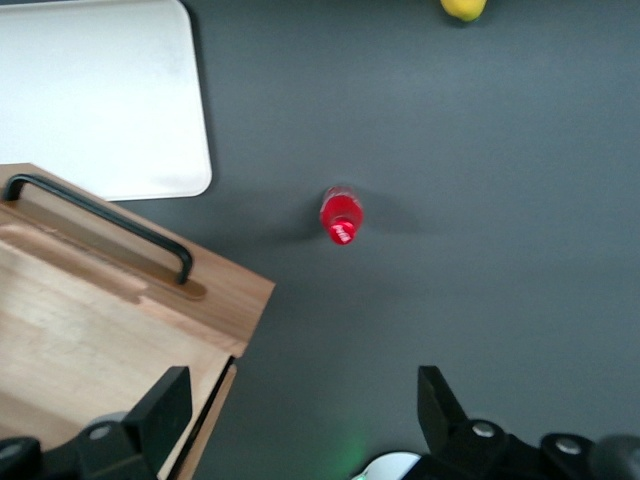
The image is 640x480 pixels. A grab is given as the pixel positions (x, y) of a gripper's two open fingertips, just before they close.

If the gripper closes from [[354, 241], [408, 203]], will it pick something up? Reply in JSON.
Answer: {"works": false, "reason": "finger_hits_object"}

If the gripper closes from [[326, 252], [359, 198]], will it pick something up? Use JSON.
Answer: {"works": true}

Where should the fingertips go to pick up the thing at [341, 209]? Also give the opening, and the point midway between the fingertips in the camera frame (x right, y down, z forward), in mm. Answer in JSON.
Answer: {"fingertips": [[316, 205], [373, 233]], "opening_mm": 73, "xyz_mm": [23, -23, 437]}

